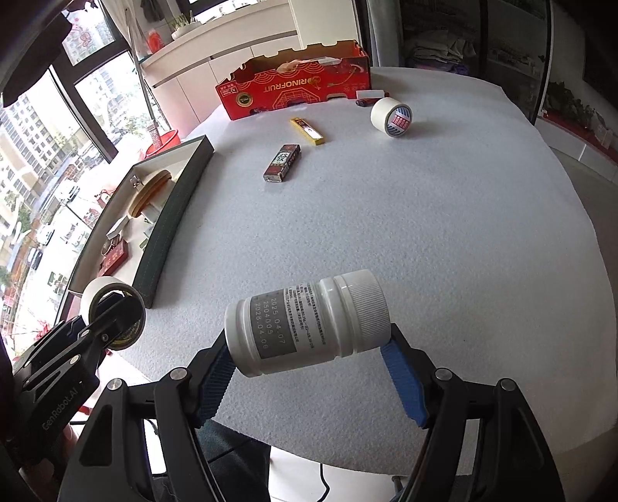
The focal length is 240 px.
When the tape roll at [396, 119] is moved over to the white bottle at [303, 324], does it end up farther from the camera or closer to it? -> Closer.
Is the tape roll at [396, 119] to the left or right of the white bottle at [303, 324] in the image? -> Right.
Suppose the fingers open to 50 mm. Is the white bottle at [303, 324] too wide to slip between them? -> No.
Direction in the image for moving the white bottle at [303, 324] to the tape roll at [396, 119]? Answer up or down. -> Up.
